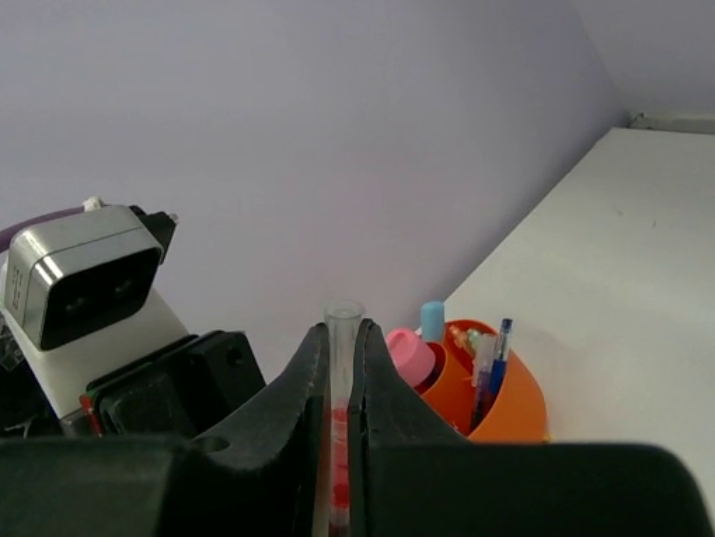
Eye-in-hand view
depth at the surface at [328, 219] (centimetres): 67.5
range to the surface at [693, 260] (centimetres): 51.2
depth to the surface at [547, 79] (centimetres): 71.3
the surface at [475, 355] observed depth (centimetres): 45.0
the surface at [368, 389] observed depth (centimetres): 9.8
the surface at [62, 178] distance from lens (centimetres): 56.8
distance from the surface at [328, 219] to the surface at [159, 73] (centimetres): 24.4
